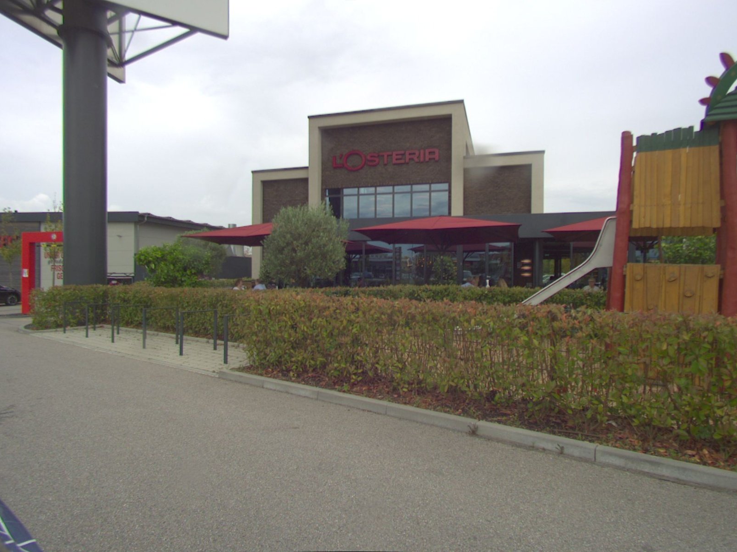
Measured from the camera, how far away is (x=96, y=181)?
14.0 m

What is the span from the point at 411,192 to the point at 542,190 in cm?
611

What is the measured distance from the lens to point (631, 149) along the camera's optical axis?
631 centimetres

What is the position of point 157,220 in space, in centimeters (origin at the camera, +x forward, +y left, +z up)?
(3218, 1503, 388)

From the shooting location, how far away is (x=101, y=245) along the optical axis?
1423cm

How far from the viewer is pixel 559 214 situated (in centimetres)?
1701

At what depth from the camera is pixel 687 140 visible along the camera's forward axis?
5983mm

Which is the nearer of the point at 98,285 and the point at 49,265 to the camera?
the point at 98,285

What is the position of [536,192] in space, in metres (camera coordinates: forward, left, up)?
(21.16, -7.63, 3.68)

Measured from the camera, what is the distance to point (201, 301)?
33.6 feet

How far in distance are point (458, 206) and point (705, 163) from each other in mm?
16073

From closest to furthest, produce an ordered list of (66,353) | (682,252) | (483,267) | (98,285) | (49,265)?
(66,353), (682,252), (98,285), (483,267), (49,265)

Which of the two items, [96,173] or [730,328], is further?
[96,173]

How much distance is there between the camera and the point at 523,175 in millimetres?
21531

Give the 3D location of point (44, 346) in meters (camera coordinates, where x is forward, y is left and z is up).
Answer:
(9.77, 7.04, -1.48)

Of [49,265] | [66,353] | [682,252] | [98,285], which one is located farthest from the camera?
[49,265]

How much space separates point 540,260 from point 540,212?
212cm

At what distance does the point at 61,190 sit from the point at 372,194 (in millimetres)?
13933

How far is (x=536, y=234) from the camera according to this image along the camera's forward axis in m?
17.3

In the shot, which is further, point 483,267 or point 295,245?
point 483,267

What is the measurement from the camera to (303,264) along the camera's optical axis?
9.30m

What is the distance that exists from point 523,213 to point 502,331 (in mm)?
18451

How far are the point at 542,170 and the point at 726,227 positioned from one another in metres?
15.0
